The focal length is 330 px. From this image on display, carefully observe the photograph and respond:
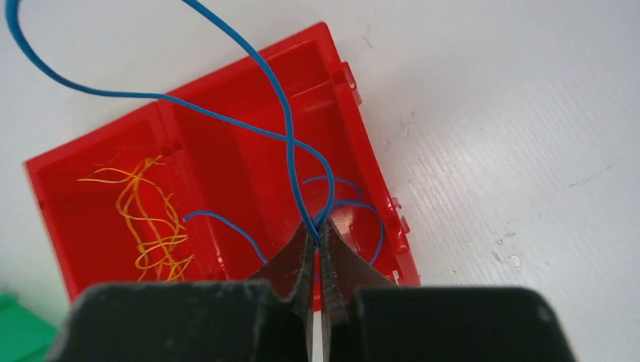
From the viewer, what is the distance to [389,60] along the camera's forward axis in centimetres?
25.9

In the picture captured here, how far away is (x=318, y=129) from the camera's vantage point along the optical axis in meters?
0.270

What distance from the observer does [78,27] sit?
32.3 centimetres

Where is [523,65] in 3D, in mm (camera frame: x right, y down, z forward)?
(149, -88, 238)

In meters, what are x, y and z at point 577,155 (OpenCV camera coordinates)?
(0.185, -0.020, 0.233)

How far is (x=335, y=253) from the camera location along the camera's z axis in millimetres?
97

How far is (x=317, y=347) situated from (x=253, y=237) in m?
0.183

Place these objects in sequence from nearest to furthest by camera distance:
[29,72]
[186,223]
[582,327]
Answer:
[186,223] → [582,327] → [29,72]

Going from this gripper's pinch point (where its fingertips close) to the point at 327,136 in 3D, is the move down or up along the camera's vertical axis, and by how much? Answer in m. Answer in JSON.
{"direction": "up", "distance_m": 0.057}

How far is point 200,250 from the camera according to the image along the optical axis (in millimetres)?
212

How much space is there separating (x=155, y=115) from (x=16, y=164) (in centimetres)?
25.6

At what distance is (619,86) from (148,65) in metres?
0.383

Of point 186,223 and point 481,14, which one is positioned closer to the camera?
point 186,223

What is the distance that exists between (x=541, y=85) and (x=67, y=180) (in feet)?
1.197

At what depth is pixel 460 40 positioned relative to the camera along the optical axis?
0.247 m

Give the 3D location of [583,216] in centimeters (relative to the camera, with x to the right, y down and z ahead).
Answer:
(19.0, 2.3, 23.3)

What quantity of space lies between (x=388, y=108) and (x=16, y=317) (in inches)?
16.56

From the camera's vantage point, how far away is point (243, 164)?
0.922ft

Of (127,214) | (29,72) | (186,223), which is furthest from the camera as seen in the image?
(29,72)

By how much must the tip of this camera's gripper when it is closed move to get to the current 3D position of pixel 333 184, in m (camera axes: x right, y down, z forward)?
(0.011, -0.017, 0.117)

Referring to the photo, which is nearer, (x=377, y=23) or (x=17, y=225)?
(x=377, y=23)

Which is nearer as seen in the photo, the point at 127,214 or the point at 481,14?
the point at 481,14

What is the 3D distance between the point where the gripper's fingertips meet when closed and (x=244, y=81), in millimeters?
115

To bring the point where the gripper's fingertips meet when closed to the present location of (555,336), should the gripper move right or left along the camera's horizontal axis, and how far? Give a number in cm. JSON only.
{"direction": "right", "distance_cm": 2.3}

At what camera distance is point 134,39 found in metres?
0.309

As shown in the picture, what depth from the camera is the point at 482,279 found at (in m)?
0.251

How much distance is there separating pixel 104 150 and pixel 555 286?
1.146 feet
